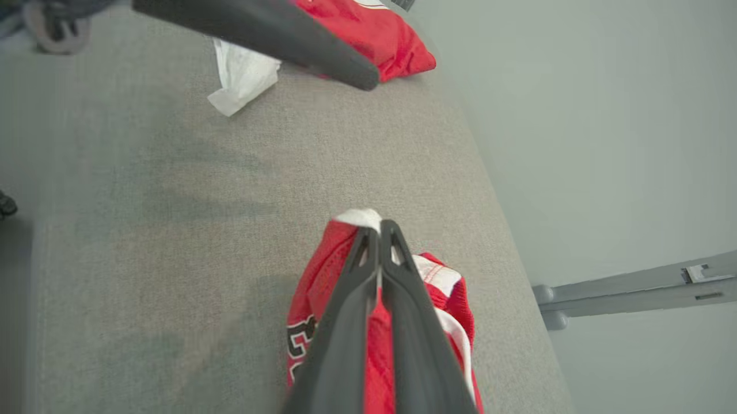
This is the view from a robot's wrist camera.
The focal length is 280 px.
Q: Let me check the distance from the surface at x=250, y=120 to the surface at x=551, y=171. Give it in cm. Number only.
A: 58.7
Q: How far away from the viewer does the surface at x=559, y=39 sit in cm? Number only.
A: 55.6
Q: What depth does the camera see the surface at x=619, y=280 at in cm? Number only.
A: 50.2
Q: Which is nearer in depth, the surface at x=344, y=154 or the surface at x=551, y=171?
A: surface at x=344, y=154
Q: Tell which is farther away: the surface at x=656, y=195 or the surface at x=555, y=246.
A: surface at x=555, y=246
